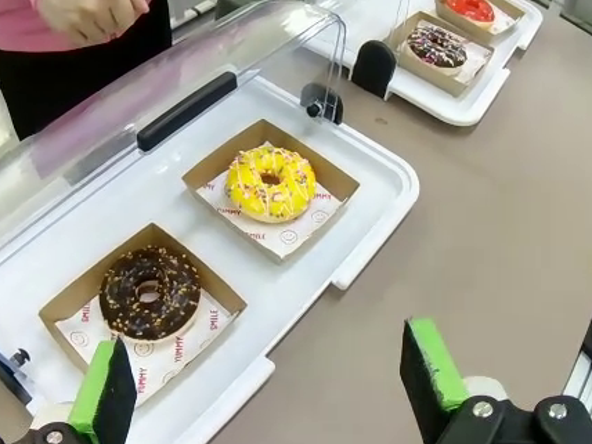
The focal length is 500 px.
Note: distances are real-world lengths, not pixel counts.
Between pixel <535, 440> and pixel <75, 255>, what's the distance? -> My estimate is 47.3 cm.
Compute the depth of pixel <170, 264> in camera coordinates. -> I'd estimate 44.5 cm.
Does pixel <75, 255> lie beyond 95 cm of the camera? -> No.
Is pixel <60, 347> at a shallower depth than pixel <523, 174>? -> Yes.
